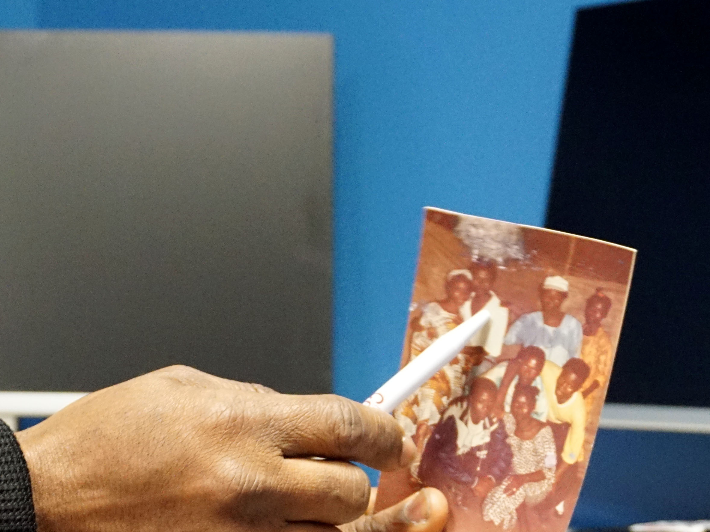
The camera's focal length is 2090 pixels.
Q1. Which object has the greater depth, the computer monitor at (9, 202) or the white stylus pen?
A1. The computer monitor.

Q2. From this photo, how wide is the white stylus pen (m)?
A2. ~0.011 metres.

